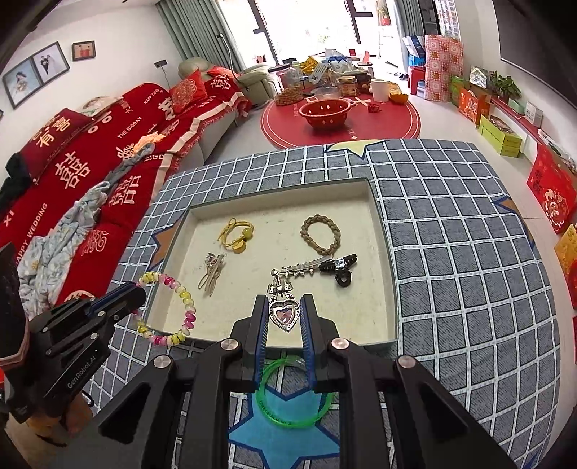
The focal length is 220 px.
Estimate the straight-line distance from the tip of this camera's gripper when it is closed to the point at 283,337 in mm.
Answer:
106

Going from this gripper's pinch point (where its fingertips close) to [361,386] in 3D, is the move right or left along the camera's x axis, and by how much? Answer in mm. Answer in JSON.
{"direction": "right", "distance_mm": 22}

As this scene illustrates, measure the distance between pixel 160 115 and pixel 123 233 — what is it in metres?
1.423

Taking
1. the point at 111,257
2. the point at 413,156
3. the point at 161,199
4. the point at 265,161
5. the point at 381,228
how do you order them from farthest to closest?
the point at 111,257 → the point at 161,199 → the point at 265,161 → the point at 413,156 → the point at 381,228

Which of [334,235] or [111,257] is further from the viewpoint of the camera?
[111,257]

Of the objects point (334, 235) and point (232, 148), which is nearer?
point (334, 235)

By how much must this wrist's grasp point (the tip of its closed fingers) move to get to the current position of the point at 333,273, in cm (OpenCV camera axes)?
(5.6, -0.7, 11.5)

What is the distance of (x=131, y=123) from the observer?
131.5 centimetres

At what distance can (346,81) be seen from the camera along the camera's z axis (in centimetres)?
78.9

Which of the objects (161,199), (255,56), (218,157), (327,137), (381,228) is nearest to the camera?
(381,228)

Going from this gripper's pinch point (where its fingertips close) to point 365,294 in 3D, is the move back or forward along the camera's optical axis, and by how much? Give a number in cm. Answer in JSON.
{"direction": "forward", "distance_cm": 9.1}

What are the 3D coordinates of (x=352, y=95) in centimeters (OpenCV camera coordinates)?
(33.0, -71.7, 83.5)

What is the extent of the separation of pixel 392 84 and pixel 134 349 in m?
1.241

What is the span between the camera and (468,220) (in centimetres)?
22.4

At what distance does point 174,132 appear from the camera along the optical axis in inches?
48.78

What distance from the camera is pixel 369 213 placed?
0.280 meters

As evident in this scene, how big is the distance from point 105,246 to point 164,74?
2569mm

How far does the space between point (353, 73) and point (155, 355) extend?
1334 millimetres

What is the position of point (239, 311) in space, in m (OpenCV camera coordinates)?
(-0.050, 0.075, 0.248)

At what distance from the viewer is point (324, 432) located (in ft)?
0.493

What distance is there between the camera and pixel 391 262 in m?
0.196

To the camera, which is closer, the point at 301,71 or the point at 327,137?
the point at 327,137

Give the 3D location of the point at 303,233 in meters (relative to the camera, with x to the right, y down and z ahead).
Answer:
(0.027, -0.016, 0.278)

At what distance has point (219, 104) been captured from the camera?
1555 mm

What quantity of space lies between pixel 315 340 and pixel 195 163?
4.890 ft

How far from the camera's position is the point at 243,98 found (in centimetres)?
186.7

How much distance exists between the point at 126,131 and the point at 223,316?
1856mm
